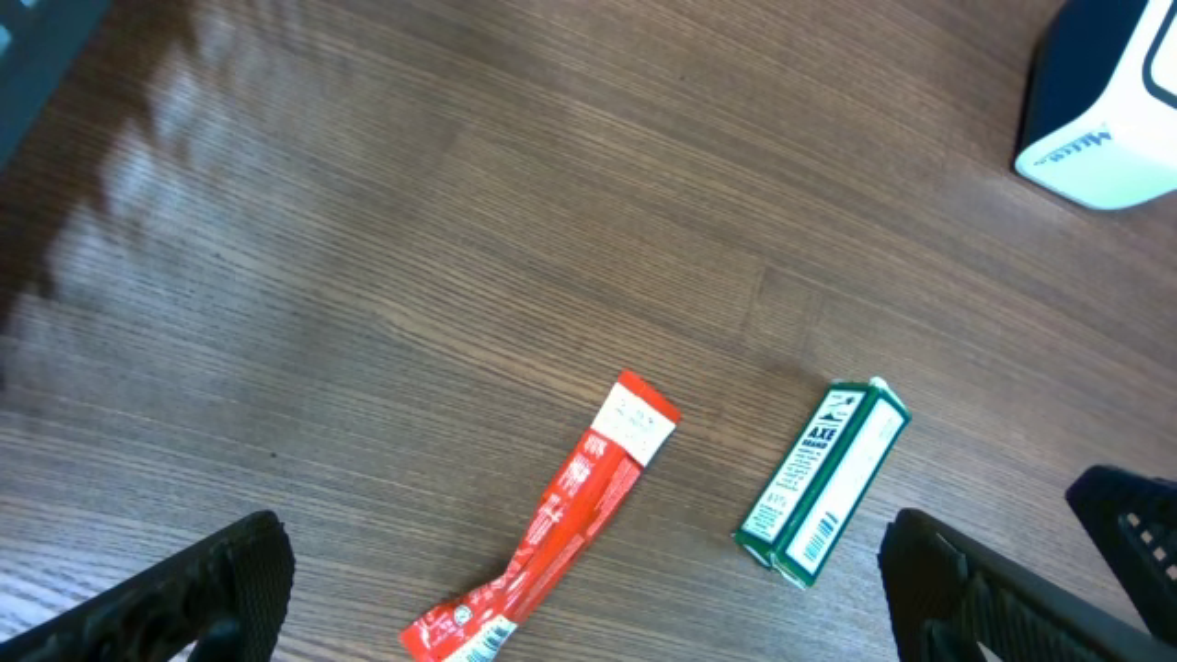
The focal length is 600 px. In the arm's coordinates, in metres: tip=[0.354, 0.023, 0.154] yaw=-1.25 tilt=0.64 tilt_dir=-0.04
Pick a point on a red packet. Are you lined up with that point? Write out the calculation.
Red packet: pixel (464, 627)
Where the gripper would land if lowered vertically: (485, 462)
Gap right in the image ~ -0.007 m
Gap up in the image ~ -0.065 m
Image right, in the arm's axes = (cos(yaw), sin(yaw)) = (cos(-1.25), sin(-1.25)) = (0.315, -0.949)
Image up, in the arm's axes = (-sin(yaw), cos(yaw)) = (0.949, 0.315)
Move = gap right * image right + gap up * image up = -0.007 * (0.315, -0.949) + (-0.065) * (0.949, 0.315) = (-0.064, -0.014) m
New position = tip + move = (0.354, 0.023) + (-0.064, -0.014) = (0.290, 0.009) m
Length of the move = sqrt((-0.064)**2 + (-0.014)**2) = 0.066 m
Lined up (within 0.02 m)? 0.066 >= 0.02, so no
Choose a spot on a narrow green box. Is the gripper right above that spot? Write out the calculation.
Narrow green box: pixel (791, 530)
Where the gripper would land if lowered vertically: (485, 462)
Gap right in the image ~ 0.127 m
Gap up in the image ~ -0.027 m
Image right, in the arm's axes = (cos(yaw), sin(yaw)) = (cos(-1.25), sin(-1.25)) = (0.315, -0.949)
Image up, in the arm's axes = (-sin(yaw), cos(yaw)) = (0.949, 0.315)
Move = gap right * image right + gap up * image up = 0.127 * (0.315, -0.949) + (-0.027) * (0.949, 0.315) = (0.014, -0.129) m
New position = tip + move = (0.354, 0.023) + (0.014, -0.129) = (0.368, -0.106) m
Length of the move = sqrt(0.014**2 + (-0.129)**2) = 0.130 m
Lined up (within 0.02 m)? 0.130 >= 0.02, so no
